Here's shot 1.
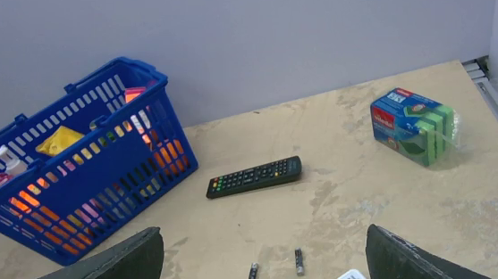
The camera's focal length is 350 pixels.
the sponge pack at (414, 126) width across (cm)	9
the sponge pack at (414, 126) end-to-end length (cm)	14
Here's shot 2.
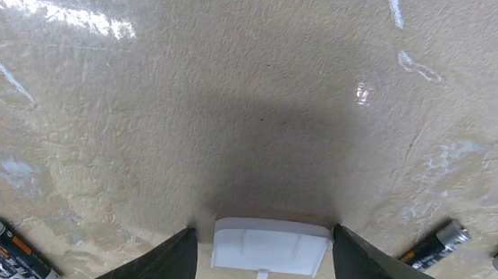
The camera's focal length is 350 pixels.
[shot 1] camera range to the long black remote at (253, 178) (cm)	63
